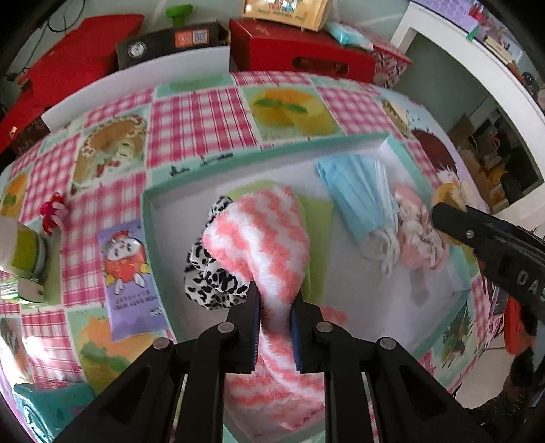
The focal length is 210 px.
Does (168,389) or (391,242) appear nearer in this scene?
(168,389)

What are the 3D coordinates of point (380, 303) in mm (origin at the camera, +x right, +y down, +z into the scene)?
(102, 64, 168)

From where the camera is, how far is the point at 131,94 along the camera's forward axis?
211 millimetres

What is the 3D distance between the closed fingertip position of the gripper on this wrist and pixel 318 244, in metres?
0.062

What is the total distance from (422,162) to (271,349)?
33.8 cm

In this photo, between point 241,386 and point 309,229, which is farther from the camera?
point 309,229

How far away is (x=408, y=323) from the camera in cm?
16.6

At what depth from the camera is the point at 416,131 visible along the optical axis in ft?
0.933

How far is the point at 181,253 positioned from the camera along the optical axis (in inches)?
6.23

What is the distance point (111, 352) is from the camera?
12.1cm

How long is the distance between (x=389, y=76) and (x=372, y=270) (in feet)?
2.142

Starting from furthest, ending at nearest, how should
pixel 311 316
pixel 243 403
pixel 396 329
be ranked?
pixel 396 329 → pixel 243 403 → pixel 311 316

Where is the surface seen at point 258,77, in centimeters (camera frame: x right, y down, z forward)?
(-2.1, -23.9, 25.3)

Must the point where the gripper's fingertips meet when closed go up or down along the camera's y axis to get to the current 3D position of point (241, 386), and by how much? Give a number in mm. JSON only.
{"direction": "down", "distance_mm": 73}

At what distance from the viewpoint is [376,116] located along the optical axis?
0.272 meters

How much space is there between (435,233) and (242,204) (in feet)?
0.670

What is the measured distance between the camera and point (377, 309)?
0.545ft

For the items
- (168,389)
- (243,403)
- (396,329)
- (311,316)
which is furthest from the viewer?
(396,329)

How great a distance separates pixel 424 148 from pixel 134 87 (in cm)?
51.8

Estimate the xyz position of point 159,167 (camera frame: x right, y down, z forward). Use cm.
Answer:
(-11.5, -6.9, 18.4)

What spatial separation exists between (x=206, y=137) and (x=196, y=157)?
1.17 inches

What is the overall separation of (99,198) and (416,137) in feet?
1.563

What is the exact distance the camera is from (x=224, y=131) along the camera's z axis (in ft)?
0.687

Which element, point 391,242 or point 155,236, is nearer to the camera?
point 155,236

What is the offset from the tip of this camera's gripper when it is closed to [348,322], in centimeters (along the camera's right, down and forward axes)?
(6.6, 4.1, 2.8)

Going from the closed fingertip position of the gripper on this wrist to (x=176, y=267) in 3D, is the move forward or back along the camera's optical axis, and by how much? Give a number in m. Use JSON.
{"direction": "forward", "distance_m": 0.023}

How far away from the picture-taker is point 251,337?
77 millimetres
